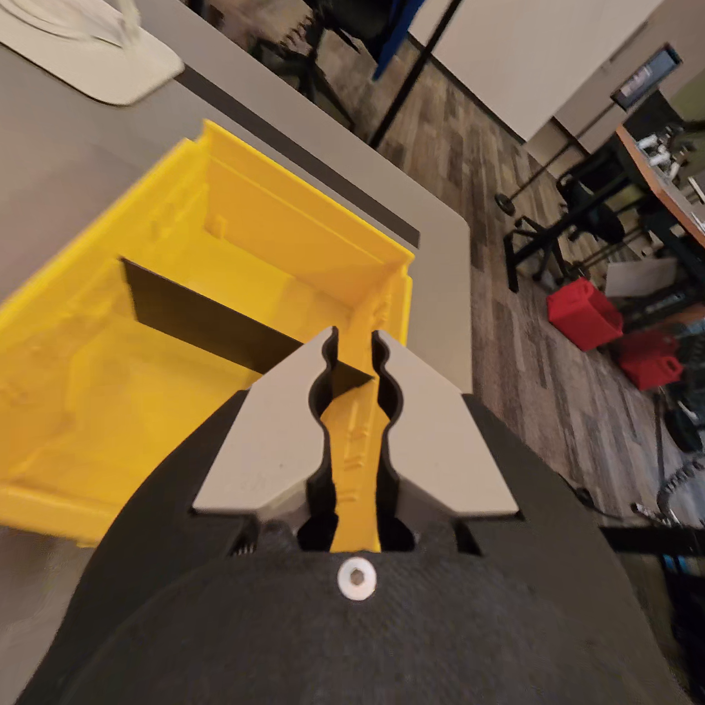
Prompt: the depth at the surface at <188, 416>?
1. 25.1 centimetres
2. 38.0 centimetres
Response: 1. 25.1 centimetres

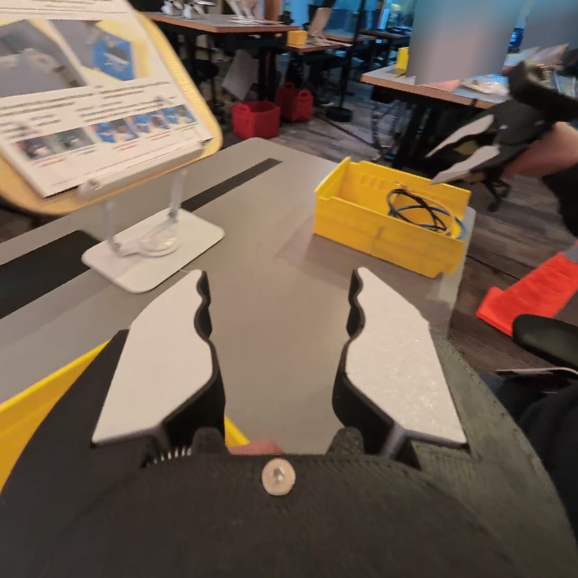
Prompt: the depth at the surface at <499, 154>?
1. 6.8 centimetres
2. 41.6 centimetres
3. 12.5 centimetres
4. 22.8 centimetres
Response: 2. 41.6 centimetres

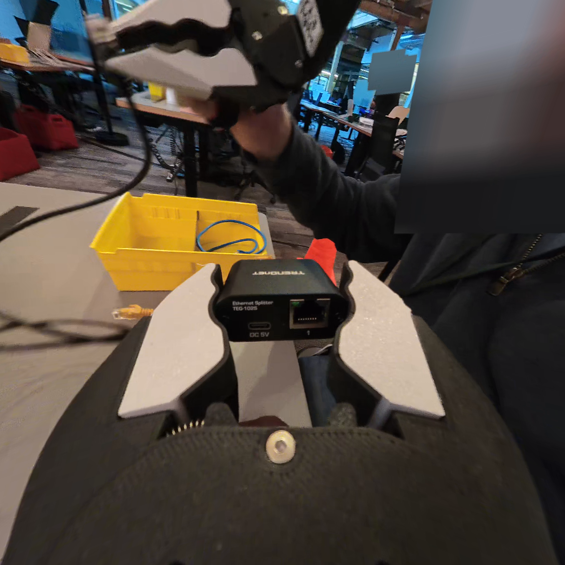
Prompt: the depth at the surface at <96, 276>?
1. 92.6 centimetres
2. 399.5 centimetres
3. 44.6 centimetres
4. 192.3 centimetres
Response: 3. 44.6 centimetres

